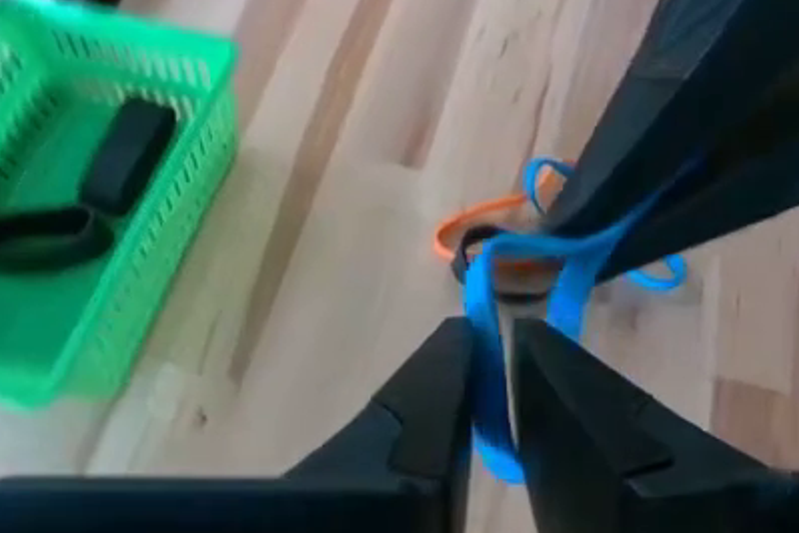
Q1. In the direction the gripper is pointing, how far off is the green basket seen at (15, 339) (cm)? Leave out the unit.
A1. 13.0

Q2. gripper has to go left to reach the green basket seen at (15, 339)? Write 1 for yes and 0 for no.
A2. 1

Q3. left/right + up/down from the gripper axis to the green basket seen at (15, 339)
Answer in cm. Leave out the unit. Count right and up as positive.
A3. (-18.0, -7.1)

